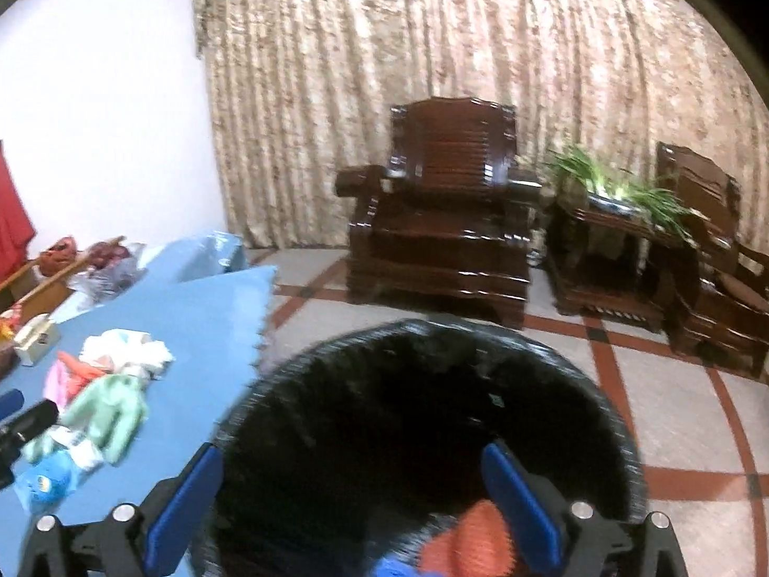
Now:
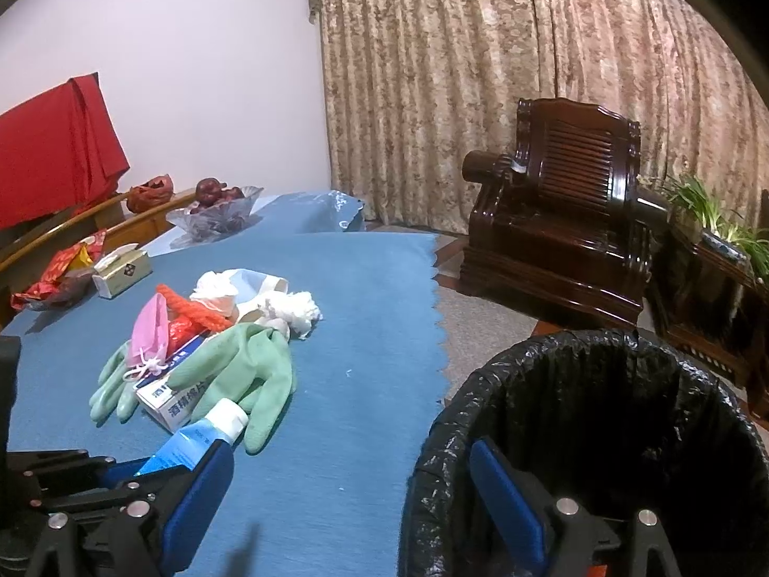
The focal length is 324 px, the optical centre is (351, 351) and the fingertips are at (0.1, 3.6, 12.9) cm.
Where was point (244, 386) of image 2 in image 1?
[109, 420]
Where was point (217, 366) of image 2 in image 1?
[92, 408]
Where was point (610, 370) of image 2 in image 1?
[402, 355]
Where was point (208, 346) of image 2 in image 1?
[84, 395]
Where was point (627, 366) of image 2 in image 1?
[415, 350]
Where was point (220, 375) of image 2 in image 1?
[95, 414]
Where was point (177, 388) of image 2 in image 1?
[70, 427]
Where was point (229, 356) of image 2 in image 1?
[97, 400]
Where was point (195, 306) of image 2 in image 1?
[83, 366]
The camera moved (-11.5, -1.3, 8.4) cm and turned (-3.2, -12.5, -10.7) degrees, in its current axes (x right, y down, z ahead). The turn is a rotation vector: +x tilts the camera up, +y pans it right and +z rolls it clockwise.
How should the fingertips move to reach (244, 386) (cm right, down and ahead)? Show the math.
In image 1: (109, 420)
Lens distortion: too large to triangulate
Depth by eye ~ 23.8 cm
Right of the camera ~ -8.2 cm
Down from the camera ~ 2.7 cm
From the fingertips = (right, down, depth) - fingertips = (-8.2, 2.7, 23.8) - (0.1, 3.6, 12.9) = (-8.3, -0.9, 10.9) cm
Between the fingers? no
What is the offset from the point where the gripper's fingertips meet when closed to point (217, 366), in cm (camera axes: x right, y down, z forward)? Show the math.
In image 1: (92, 408)
Lens distortion: too large to triangulate
Depth by eye ~ 23.2 cm
Right of the camera ~ -10.3 cm
Down from the camera ~ 1.2 cm
From the fingertips = (right, down, depth) - fingertips = (-10.3, 1.2, 23.2) - (0.1, 3.6, 12.9) = (-10.4, -2.4, 10.3) cm
Between the fingers? no
